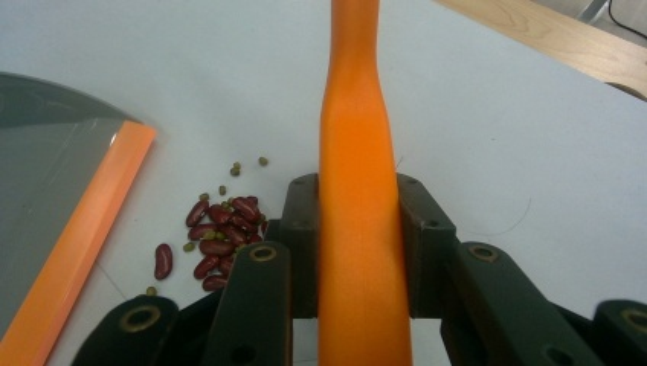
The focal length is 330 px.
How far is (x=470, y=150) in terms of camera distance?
198 millimetres

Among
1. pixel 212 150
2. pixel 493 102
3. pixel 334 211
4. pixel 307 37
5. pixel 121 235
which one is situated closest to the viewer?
pixel 334 211

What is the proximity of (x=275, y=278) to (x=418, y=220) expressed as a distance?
1.42 inches

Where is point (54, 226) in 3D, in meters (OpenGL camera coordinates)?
(-0.136, -0.022, -0.167)

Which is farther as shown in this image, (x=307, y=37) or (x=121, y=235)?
(x=307, y=37)

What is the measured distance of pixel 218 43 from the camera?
239 mm

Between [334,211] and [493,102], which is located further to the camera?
[493,102]

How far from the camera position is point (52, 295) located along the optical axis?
0.144 metres

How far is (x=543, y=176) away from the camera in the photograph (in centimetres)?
18.9

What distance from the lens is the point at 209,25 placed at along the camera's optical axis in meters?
0.248

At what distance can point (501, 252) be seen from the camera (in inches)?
2.85

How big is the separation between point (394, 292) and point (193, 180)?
139 mm

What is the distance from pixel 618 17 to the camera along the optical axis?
1.336 m

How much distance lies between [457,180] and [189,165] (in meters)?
0.151

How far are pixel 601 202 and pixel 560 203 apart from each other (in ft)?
0.078

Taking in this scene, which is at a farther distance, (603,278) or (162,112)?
(162,112)

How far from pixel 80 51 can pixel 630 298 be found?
1.173 ft

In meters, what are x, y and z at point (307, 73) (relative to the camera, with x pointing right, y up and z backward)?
(-0.010, 0.075, -0.226)

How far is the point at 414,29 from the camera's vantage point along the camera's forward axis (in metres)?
0.254

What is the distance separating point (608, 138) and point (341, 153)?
0.201m

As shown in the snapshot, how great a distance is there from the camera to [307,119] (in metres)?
0.206

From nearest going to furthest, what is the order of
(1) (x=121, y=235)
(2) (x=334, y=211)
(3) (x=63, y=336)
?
1. (2) (x=334, y=211)
2. (3) (x=63, y=336)
3. (1) (x=121, y=235)

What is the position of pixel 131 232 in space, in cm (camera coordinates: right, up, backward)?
(-9.6, -2.5, -16.6)
